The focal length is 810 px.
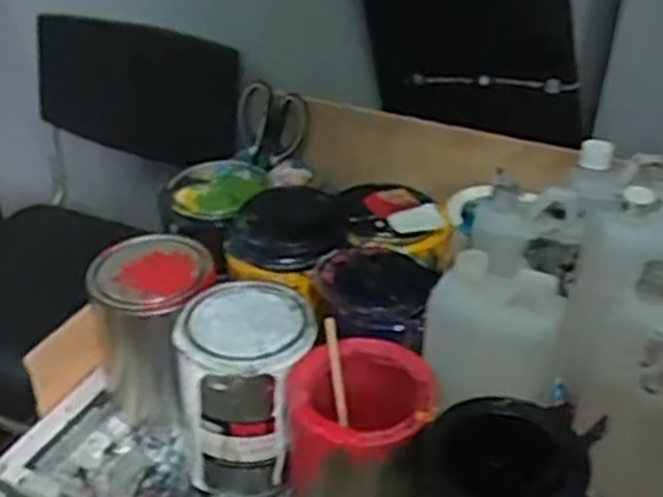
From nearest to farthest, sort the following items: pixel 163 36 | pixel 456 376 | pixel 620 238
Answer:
pixel 456 376 < pixel 620 238 < pixel 163 36

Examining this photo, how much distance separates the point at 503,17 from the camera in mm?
954

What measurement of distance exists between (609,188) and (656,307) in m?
0.174

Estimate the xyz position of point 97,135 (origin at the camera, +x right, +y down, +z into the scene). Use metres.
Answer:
(-0.330, -0.159, 1.150)

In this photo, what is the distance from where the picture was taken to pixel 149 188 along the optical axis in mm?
1155

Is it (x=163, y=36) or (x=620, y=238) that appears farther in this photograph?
(x=163, y=36)

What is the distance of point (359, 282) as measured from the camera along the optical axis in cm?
67.6

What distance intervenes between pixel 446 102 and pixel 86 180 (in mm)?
564

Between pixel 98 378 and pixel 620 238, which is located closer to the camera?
pixel 620 238

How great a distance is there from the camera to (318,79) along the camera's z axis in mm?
1186

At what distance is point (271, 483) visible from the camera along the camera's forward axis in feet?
2.235

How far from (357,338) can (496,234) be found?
0.154 metres

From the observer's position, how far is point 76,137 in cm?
118.5

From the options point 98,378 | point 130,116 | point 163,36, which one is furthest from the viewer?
point 130,116

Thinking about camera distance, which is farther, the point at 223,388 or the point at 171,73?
the point at 171,73

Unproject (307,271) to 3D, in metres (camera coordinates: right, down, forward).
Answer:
(-0.021, 0.020, 0.722)

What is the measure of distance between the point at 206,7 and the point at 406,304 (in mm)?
689

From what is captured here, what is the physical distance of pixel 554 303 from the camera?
1.976 feet

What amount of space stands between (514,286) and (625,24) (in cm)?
42.4

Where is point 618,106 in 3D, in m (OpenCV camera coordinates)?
(0.384, -0.190, 1.082)

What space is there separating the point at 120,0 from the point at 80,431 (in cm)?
72.5

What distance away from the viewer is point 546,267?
0.692 metres

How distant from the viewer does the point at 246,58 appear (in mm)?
1236
